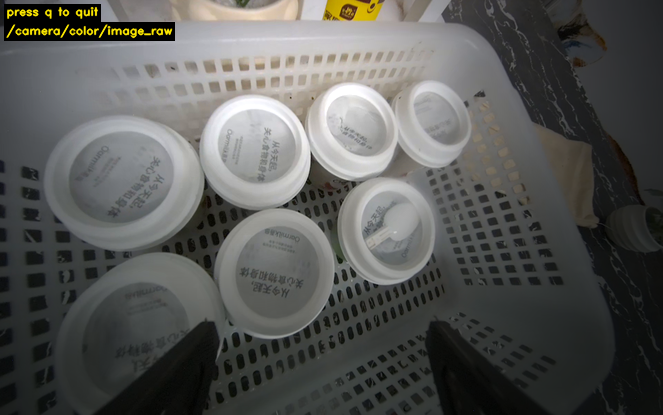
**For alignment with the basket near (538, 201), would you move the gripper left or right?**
Relative to the end effector, the basket near (538, 201) falls on the right.

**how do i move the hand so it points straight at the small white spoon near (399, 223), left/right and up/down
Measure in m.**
For the TCP to aim directly at the small white spoon near (399, 223), the required in-plane correction is 0.054 meters to the right and 0.000 meters up.

